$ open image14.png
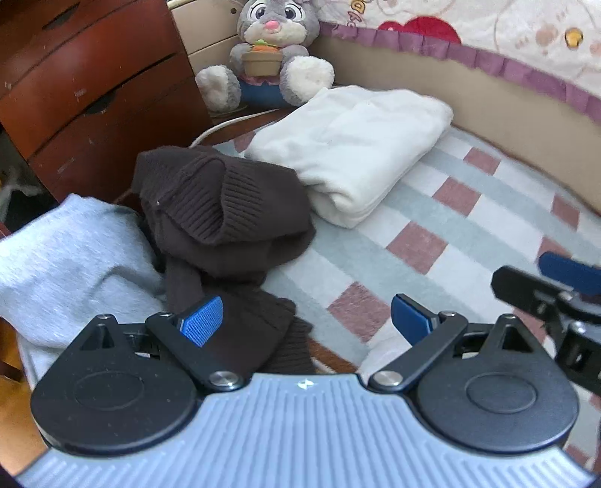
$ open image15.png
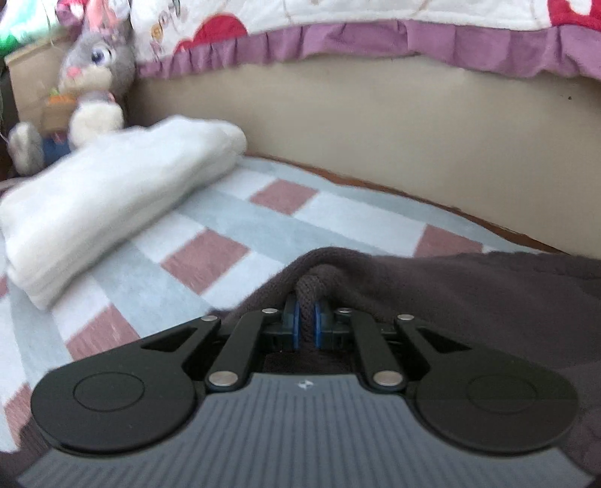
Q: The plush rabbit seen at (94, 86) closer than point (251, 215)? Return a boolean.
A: false
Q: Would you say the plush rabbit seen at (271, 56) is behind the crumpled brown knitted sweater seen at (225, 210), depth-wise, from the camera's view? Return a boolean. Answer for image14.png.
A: true
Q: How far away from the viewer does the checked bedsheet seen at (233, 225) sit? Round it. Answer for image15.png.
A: Approximately 32 cm.
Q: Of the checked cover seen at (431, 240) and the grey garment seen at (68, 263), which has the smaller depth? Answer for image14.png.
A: It's the grey garment.
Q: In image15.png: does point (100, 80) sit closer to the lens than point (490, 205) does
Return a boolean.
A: false
